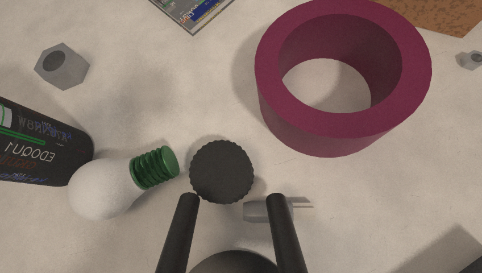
To be in line with the bulb at column 117, row 182, the fingertips should slide 8 cm to the left.
The lateral offset of the roll of tape at column 352, row 44 from the gripper fingertips is 9 cm to the right.
Along where the gripper points, the separation between its tips and the roll of tape at column 352, row 44 is 7 cm.
To grasp the nut at column 67, row 72, the jaws have to slide left.
Measured sideways from the fingers, the position of the plug at column 260, row 212 is 2 cm to the right.
The left/right gap between the gripper fingers and the nut at column 470, row 63 measures 19 cm to the right.
Along where the gripper points, the separation between its tips and the nut at column 470, row 63 is 6 cm.
Horizontally, point column 258, row 202 is offset from the gripper to the right.
